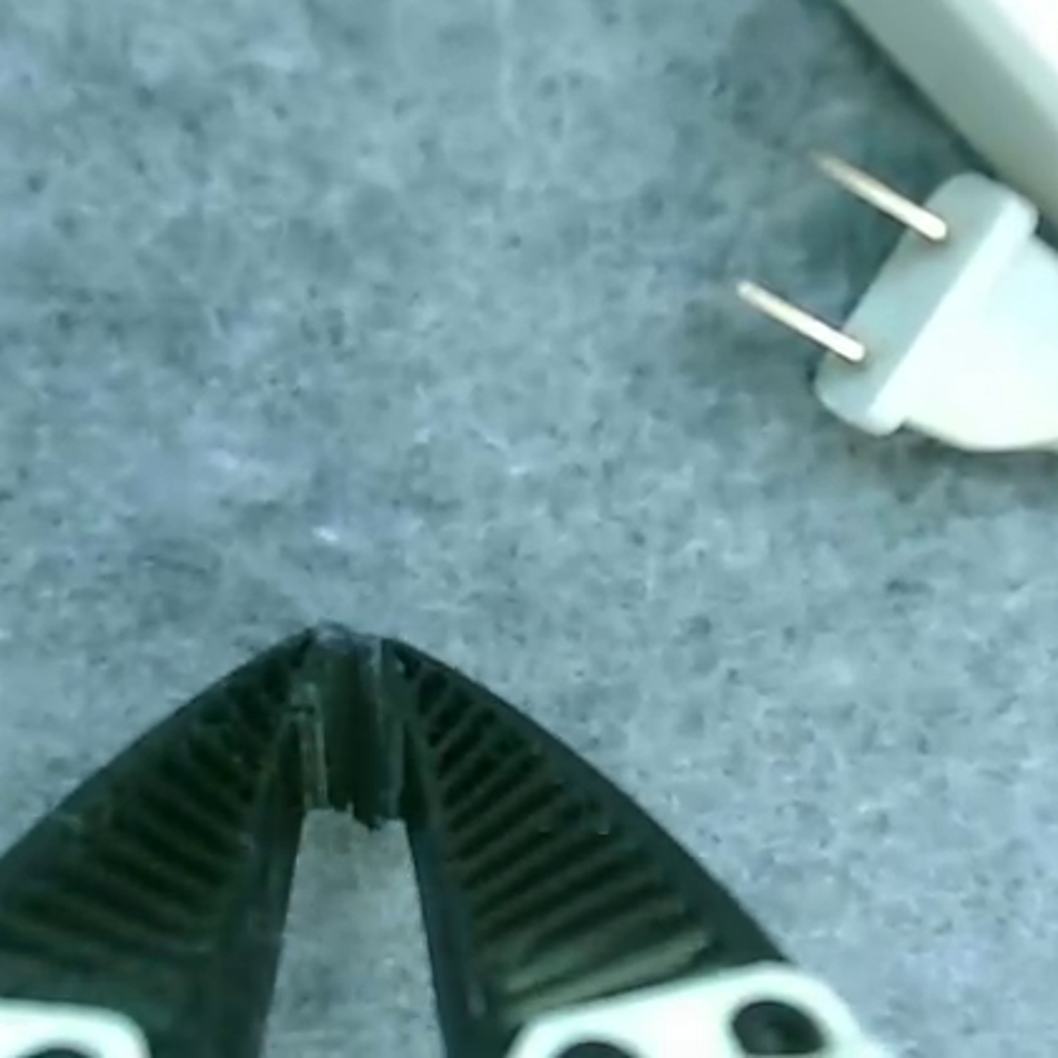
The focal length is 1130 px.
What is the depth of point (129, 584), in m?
0.12
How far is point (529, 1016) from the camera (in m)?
0.08
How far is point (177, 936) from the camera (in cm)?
8.3
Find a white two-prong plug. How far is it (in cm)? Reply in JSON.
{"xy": [978, 343], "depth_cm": 10.1}
